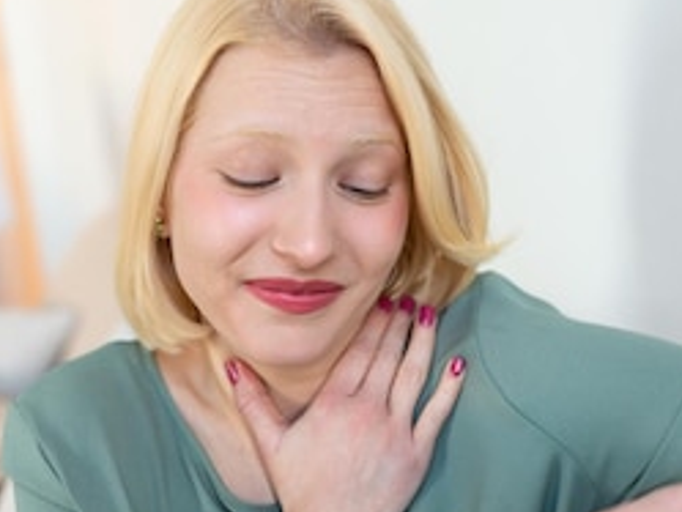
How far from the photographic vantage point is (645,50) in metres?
1.52

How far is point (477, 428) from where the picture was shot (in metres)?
1.23

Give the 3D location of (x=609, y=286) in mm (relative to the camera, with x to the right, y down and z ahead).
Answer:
(255, 28, 1661)

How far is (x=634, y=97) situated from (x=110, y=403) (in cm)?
58

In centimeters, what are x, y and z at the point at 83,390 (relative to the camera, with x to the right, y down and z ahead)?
(-18, 9, 124)

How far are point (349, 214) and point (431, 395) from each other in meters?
0.16

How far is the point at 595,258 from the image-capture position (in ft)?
5.52

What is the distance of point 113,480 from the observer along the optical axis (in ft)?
3.91

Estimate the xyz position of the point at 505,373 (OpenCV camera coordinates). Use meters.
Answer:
(0.12, 0.08, 1.23)

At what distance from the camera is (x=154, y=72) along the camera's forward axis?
1218 millimetres

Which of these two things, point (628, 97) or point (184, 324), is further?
point (628, 97)

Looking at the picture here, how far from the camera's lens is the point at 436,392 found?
1240 millimetres

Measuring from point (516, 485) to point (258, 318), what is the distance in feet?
0.69

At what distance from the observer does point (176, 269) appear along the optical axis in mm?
1266

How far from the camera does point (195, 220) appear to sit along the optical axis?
1.19m

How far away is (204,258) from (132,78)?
1.83m

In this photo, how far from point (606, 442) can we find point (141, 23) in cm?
187

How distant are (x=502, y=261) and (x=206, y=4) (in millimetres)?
775

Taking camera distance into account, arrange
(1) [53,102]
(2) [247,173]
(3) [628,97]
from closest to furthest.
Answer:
(2) [247,173]
(3) [628,97]
(1) [53,102]

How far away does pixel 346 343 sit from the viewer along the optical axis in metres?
1.27

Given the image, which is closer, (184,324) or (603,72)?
(184,324)

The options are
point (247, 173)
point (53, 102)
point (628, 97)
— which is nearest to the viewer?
point (247, 173)
